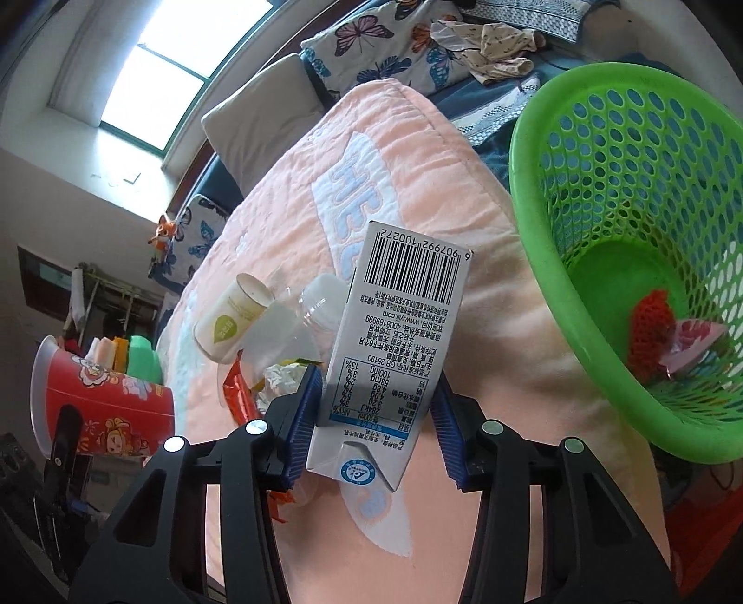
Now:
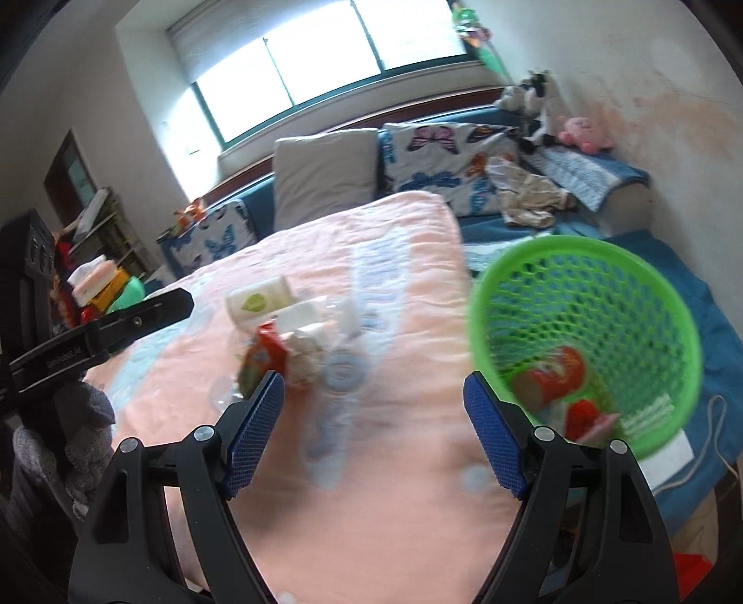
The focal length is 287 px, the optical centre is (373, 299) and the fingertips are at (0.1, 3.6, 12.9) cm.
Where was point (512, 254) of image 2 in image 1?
[542, 107]
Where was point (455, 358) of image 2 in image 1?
[530, 323]
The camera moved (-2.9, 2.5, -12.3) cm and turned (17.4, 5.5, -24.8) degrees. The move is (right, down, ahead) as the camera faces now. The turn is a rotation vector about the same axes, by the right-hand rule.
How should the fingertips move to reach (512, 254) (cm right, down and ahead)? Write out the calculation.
In image 1: (542, 107)
Lens distortion: too large to triangulate
Estimated depth ≈ 28.8 cm
Right of the camera ≈ 15.4 cm
Down from the camera ≈ -5.0 cm
Offset = (right, down, depth) - fingertips = (15.4, -5.0, 28.8) - (0.1, 3.6, 12.9) = (15.3, -8.6, 15.9) cm
If I closed now, would that point be between the fingertips? no
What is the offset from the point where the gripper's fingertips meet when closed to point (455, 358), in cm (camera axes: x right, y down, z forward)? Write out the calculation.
In image 1: (530, 323)
Lens distortion: large, but it has little effect on this depth
With the camera's turn undone = (530, 323) rotated by (-17.4, -5.5, 24.8) degrees = (466, 475)
Shift in y = 475 - 358 = 117 px
Pixels from centre = 475 - 299 = 176 px
Depth = (focal length × move down - pixels from centre × move ahead) / shift = (287 × 2.5 - 176 × (-12.3)) / 117 = (717.5 - (-2164.8)) / 117 = 2882.3 / 117 = 24.6 cm
Right of the camera ≈ 7.3 cm
Down from the camera ≈ 5.3 cm
Offset = (right, down, depth) - fingertips = (7.3, 5.3, 24.6) - (0.1, 3.6, 12.9) = (7.2, 1.7, 11.7) cm
If I closed now, would that point be between the fingertips? no
